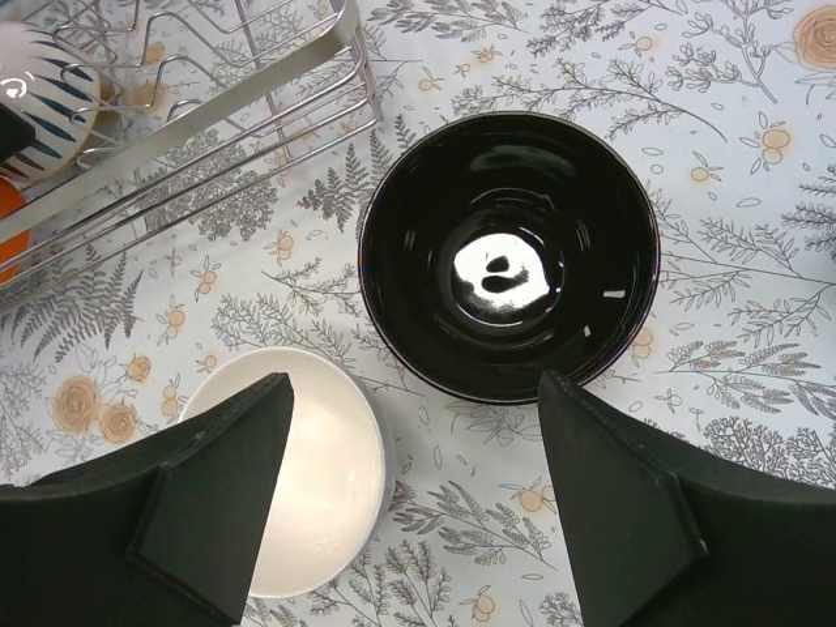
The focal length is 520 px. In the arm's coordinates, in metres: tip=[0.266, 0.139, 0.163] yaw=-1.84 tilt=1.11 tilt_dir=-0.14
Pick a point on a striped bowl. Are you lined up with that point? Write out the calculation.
Striped bowl: pixel (47, 98)
Spot straight below the gripper: (446, 396)
Offset right in the image ~ -0.274 m
Offset up in the image ~ 0.202 m
Image right, in the arm's axes = (cos(yaw), sin(yaw)) = (cos(-1.84), sin(-1.84)) = (-0.266, -0.964)
Image up, in the arm's axes = (-sin(yaw), cos(yaw)) = (0.964, -0.266)
Move = offset right * image right + offset up * image up = -0.274 * (-0.266, -0.964) + 0.202 * (0.964, -0.266) = (0.268, 0.210) m
Target = tip + move = (0.266, 0.139) + (0.268, 0.210) = (0.534, 0.349) m
Distance to move = sqrt(0.268**2 + 0.210**2) = 0.340 m
Lined up (within 0.02 m)? 0.340 >= 0.02, so no
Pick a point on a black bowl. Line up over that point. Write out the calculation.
Black bowl: pixel (510, 238)
Spot straight below the gripper: (446, 396)
Offset right in the image ~ 0.023 m
Offset up in the image ~ 0.074 m
Image right, in the arm's axes = (cos(yaw), sin(yaw)) = (cos(-1.84), sin(-1.84)) = (-0.266, -0.964)
Image up, in the arm's axes = (-sin(yaw), cos(yaw)) = (0.964, -0.266)
Move = offset right * image right + offset up * image up = 0.023 * (-0.266, -0.964) + 0.074 * (0.964, -0.266) = (0.065, -0.042) m
Target = tip + move = (0.266, 0.139) + (0.065, -0.042) = (0.331, 0.097) m
Distance to move = sqrt(0.065**2 + (-0.042)**2) = 0.077 m
Lined up before the move (within 0.02 m)? 0.077 >= 0.02, so no
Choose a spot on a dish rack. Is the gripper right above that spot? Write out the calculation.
Dish rack: pixel (291, 65)
Spot straight below the gripper: (446, 396)
Offset right in the image ~ -0.069 m
Offset up in the image ~ 0.152 m
Image right, in the arm's axes = (cos(yaw), sin(yaw)) = (cos(-1.84), sin(-1.84)) = (-0.266, -0.964)
Image up, in the arm's axes = (-sin(yaw), cos(yaw)) = (0.964, -0.266)
Move = offset right * image right + offset up * image up = -0.069 * (-0.266, -0.964) + 0.152 * (0.964, -0.266) = (0.165, 0.026) m
Target = tip + move = (0.266, 0.139) + (0.165, 0.026) = (0.431, 0.165) m
Distance to move = sqrt(0.165**2 + 0.026**2) = 0.167 m
Lined up (within 0.02 m)? 0.167 >= 0.02, so no
